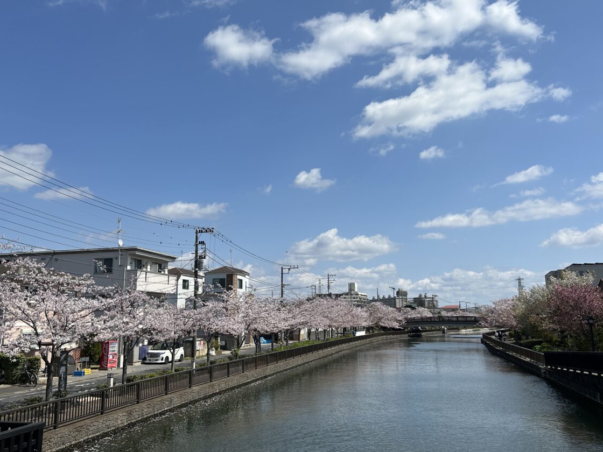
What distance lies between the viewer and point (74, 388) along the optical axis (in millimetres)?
26618

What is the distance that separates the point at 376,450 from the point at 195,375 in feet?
45.6

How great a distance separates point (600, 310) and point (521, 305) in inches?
1293

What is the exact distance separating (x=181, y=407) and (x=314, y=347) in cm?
3443

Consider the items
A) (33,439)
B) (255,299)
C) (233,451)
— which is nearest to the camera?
(33,439)

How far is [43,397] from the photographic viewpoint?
71.9ft

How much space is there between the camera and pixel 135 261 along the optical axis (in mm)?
47466

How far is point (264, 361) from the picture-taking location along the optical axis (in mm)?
42195

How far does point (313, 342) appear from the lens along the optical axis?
229 ft

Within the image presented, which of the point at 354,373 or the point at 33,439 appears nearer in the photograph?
the point at 33,439

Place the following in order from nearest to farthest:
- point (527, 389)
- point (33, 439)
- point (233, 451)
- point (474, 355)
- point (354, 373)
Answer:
1. point (33, 439)
2. point (233, 451)
3. point (527, 389)
4. point (354, 373)
5. point (474, 355)

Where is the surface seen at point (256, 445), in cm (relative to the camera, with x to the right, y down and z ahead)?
(-187, 898, 1949)

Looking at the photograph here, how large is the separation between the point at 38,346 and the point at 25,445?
8.75 meters

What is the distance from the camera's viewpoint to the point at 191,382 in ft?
93.9

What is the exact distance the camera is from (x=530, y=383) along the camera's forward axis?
38417 millimetres

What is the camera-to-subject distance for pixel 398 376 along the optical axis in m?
44.3

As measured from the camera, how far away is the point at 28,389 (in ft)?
87.5

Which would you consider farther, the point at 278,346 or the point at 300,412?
the point at 278,346

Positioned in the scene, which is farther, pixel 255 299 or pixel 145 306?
pixel 255 299

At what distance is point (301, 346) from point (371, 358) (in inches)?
566

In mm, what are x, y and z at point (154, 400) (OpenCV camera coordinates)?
(-7507, 8883, 24112)

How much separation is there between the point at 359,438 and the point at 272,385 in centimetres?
1801

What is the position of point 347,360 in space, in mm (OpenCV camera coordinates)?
(5738, 16972, 60219)
